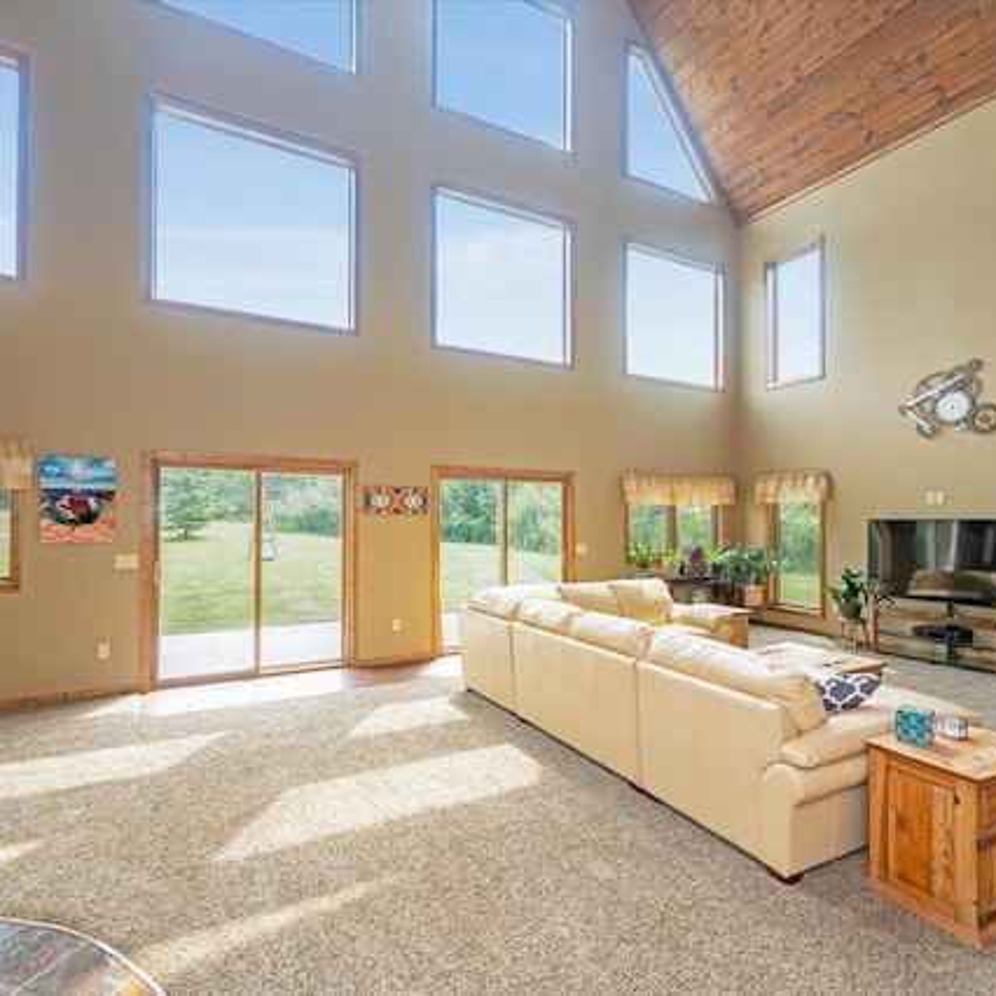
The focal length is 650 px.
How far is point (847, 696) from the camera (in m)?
2.95
